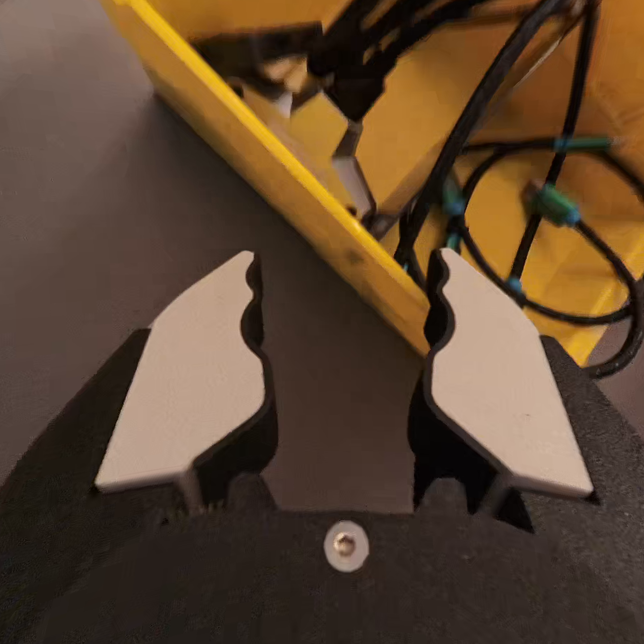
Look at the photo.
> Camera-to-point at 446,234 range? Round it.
23 centimetres
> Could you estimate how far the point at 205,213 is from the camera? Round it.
21 centimetres
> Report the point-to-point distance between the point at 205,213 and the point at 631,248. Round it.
27 centimetres
